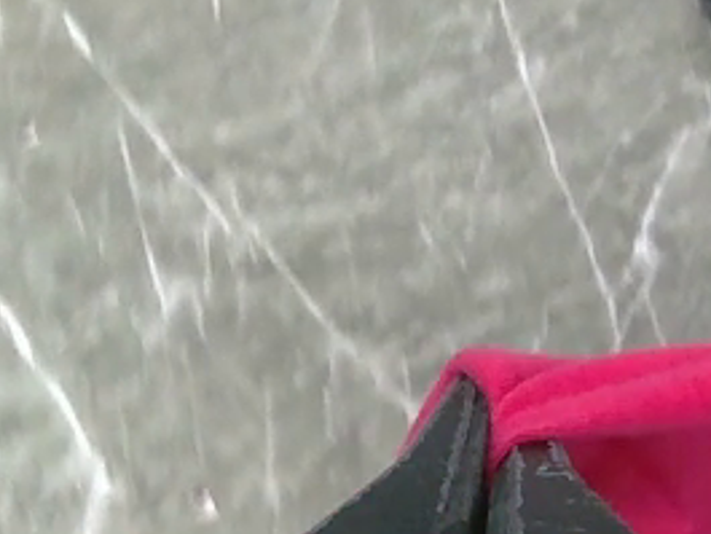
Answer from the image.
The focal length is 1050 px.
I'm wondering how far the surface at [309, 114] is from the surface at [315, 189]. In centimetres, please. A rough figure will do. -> 4
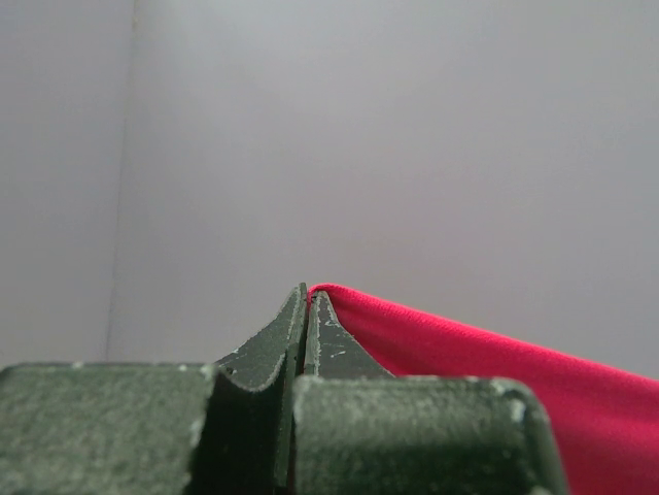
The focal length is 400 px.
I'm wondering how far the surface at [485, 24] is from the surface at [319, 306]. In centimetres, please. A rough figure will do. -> 64
